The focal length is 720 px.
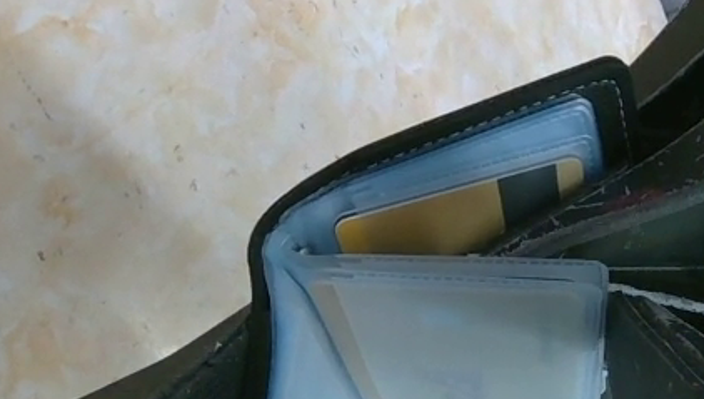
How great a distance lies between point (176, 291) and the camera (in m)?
0.274

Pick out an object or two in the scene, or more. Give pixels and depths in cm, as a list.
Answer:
- card holder (299, 254): 14.7 cm

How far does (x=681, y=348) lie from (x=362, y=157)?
7.1 centimetres

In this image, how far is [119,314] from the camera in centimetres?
25.9

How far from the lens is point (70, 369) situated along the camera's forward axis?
0.807ft

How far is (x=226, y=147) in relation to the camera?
29.7cm

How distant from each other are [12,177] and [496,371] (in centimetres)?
17.0

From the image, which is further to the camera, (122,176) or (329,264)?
(122,176)

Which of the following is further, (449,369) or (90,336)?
(90,336)

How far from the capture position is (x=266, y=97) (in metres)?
0.313

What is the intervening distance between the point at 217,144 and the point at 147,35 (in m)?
0.047

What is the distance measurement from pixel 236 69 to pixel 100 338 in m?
0.118

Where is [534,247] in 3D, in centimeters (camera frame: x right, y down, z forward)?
(3.8, 1.0, 14.7)

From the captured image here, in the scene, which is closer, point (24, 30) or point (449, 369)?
point (449, 369)

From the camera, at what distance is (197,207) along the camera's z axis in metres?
0.285

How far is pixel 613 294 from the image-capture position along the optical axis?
14.1 centimetres

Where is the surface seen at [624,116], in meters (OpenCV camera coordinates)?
(0.057, -0.017, 0.145)

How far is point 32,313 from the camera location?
24.1 centimetres
